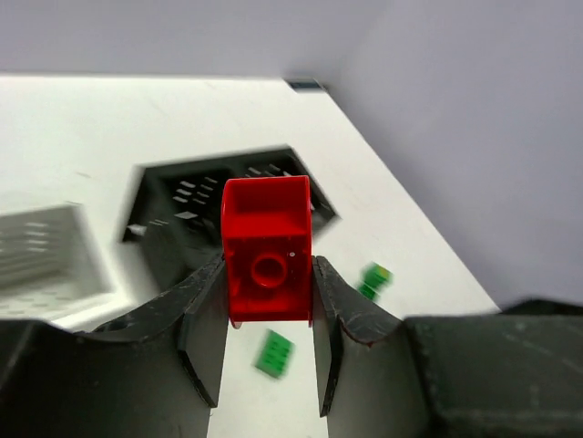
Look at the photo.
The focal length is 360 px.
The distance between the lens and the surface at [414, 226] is 71.7 centimetres.
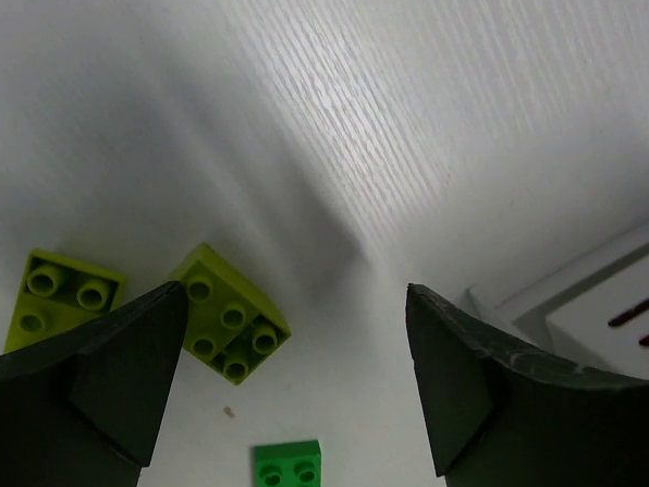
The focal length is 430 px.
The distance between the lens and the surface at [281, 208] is 16.9 centimetres.
